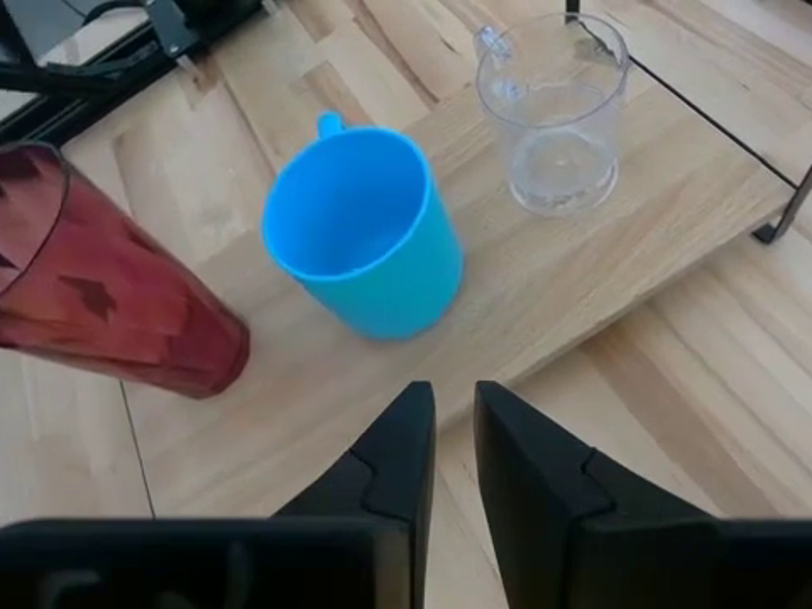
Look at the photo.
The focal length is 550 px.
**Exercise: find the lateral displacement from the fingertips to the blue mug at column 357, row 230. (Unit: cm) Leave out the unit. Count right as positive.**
-4.4

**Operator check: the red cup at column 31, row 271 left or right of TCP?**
left

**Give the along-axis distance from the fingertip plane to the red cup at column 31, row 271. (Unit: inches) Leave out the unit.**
4.5

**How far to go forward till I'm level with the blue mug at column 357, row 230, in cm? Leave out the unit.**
23.5

